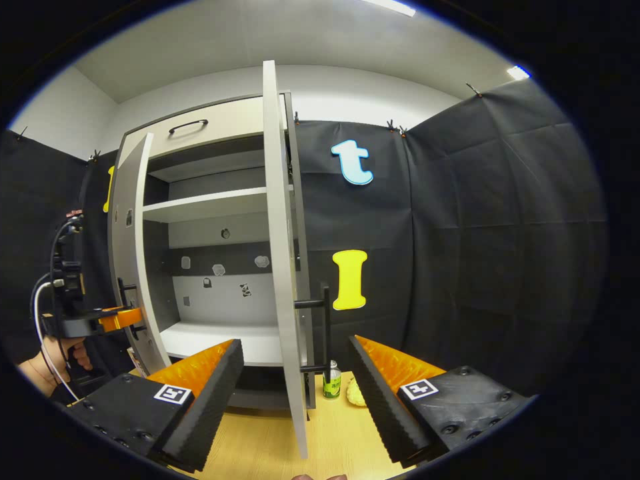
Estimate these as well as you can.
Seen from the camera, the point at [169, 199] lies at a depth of 53.6 centimetres.
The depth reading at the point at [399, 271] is 76.5 centimetres.
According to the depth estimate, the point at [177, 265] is 55.8 centimetres from the camera.
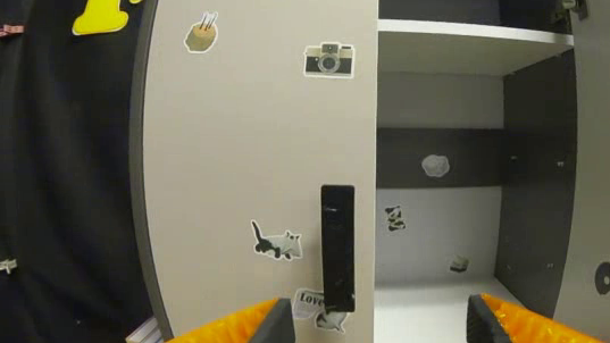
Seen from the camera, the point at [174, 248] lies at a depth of 39.8 centimetres.
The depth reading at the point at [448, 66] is 53.6 centimetres.
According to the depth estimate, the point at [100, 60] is 76.2 centimetres from the camera.
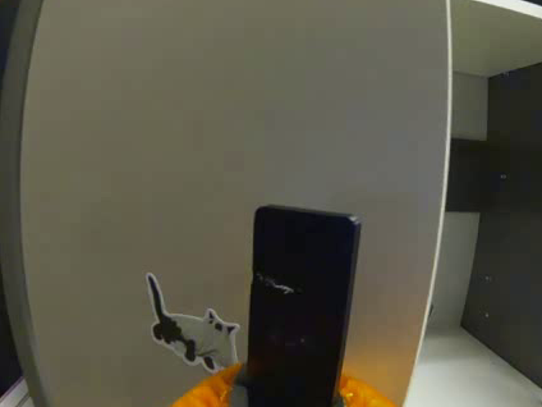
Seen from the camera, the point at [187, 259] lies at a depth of 21.4 centimetres.
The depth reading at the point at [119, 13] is 20.8 centimetres.
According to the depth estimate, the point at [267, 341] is 11.4 centimetres from the camera.
